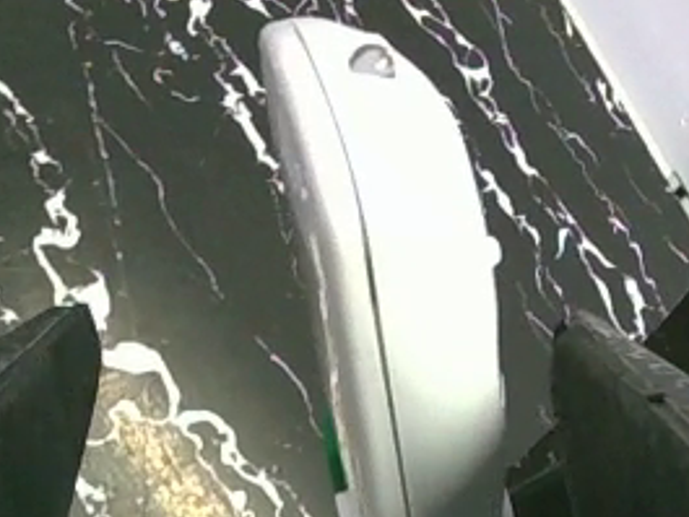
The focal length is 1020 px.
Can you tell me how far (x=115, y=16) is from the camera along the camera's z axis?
0.435 metres

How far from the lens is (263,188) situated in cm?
46.0

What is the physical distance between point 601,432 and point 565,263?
1.540ft

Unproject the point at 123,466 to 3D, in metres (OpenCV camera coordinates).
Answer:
(-0.083, 0.078, 0.384)

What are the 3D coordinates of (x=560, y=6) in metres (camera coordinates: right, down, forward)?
(0.139, -0.163, 0.647)

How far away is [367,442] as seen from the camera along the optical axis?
0.353 feet

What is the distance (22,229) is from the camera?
0.384 metres

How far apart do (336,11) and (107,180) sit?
172 mm

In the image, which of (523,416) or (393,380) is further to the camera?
(523,416)

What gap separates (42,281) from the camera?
384 millimetres

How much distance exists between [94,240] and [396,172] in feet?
1.028

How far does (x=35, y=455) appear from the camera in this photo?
0.117m

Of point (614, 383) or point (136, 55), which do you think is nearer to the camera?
point (614, 383)

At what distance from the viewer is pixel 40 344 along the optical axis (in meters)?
0.122

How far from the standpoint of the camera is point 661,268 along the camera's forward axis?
637 mm

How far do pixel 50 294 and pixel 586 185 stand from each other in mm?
349

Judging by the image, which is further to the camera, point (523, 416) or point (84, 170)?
point (523, 416)
